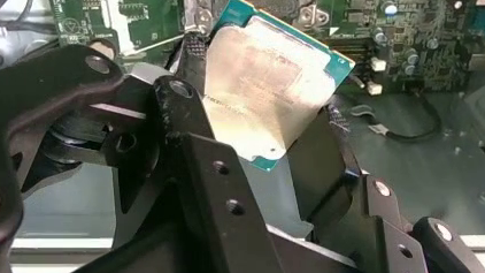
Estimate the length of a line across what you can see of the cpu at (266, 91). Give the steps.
Actual size ≈ 3.9 cm
Opposite edges: (206, 56), (312, 118)
Size in pixels = sqrt((312 - 206)^2 + (118 - 56)^2) = 123 px
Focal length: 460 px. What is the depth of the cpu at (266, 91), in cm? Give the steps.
Depth = focal length * actual size / size in pixels = 460 * 3.9 / 123 = 14.6 cm
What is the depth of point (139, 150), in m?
0.11
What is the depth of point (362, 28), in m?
0.32
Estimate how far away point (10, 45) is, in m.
0.35
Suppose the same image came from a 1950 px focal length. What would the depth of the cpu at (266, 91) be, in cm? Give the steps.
Depth = focal length * actual size / size in pixels = 1950 * 3.9 / 123 = 61.8 cm
